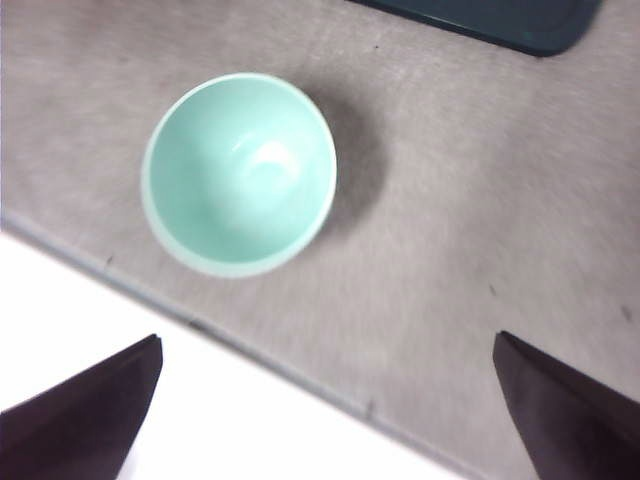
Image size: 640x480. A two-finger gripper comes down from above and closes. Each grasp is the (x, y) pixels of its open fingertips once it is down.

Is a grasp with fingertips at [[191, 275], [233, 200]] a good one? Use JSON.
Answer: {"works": true}

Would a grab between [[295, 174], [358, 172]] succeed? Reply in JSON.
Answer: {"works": true}

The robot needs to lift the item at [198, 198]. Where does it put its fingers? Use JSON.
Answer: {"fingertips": [[144, 217], [232, 185]]}

